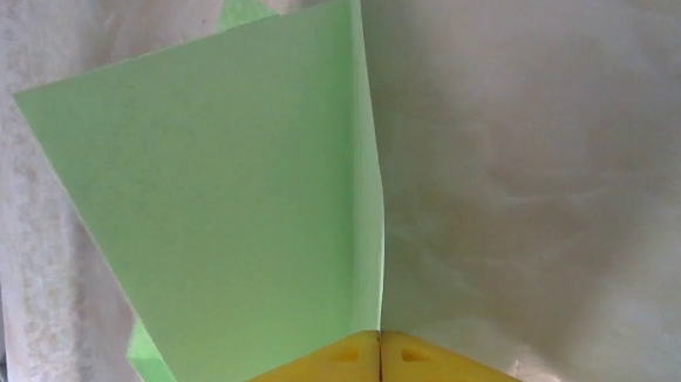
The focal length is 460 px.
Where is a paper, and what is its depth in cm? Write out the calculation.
Location: (215, 158)
Edges: (102, 251), (376, 153)
Apparent size = sqrt((376 - 102)**2 + (251 - 153)**2) = 291 px
True size ~ 6.8 cm
Distance = focal length * true size / apparent size = 460 * 6.8 / 291 = 10.7 cm
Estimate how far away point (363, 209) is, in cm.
12.0
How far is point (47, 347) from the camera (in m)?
0.38
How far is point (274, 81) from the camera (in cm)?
11.1
